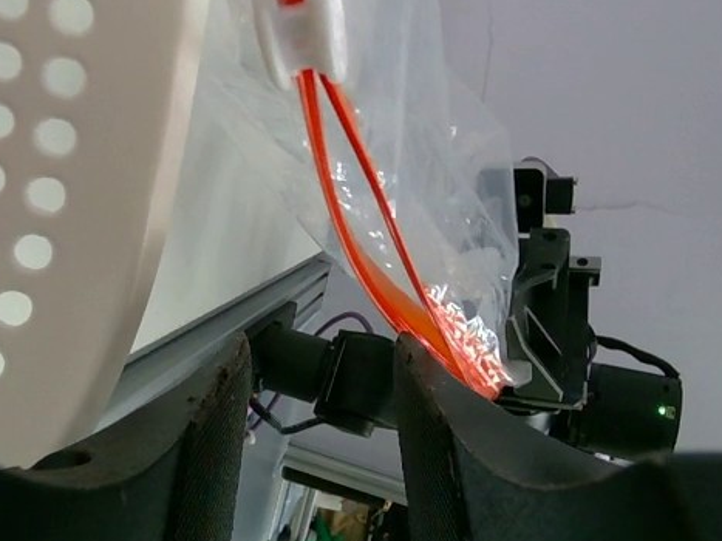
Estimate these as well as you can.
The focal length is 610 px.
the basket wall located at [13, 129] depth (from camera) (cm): 11.2
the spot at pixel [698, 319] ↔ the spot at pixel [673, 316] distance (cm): 2.9
